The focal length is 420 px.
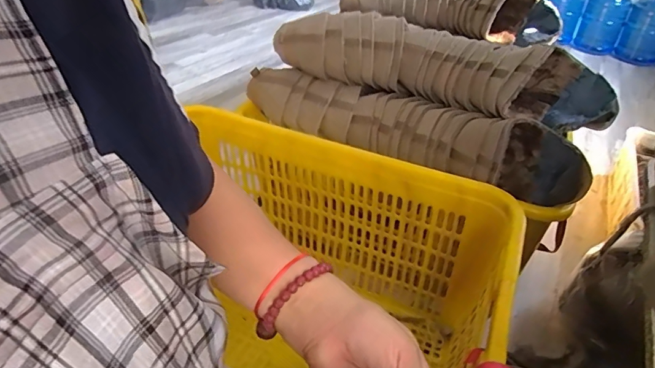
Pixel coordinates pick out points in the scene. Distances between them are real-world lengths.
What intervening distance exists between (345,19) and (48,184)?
2.998ft

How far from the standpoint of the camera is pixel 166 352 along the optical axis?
185mm

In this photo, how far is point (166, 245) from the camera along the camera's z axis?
0.661 feet

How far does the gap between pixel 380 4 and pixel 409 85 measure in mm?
548

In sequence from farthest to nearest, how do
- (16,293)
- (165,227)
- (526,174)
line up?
(526,174)
(165,227)
(16,293)

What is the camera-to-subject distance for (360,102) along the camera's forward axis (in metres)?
0.965

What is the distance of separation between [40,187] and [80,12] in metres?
0.069

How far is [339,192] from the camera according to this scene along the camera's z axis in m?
0.908

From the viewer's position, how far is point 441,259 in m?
0.879

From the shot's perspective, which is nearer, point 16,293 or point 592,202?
point 16,293

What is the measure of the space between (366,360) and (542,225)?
22.43 inches

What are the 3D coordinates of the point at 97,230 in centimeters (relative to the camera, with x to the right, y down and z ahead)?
(-7.9, 1.6, 16.3)

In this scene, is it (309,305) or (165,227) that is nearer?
(165,227)

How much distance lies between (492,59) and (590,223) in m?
0.746

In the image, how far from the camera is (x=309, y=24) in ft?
3.094

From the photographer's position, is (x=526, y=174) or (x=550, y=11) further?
(x=550, y=11)

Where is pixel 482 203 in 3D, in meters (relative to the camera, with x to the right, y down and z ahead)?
(0.283, 0.034, 0.741)

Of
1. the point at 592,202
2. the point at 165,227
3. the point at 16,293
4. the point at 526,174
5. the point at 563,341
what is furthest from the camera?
the point at 592,202

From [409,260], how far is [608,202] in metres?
0.978

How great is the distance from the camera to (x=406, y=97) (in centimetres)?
98.2

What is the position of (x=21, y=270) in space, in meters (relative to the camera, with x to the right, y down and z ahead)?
(-0.089, 0.025, 0.142)

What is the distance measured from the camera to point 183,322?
194mm

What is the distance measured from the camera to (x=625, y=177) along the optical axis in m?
1.299
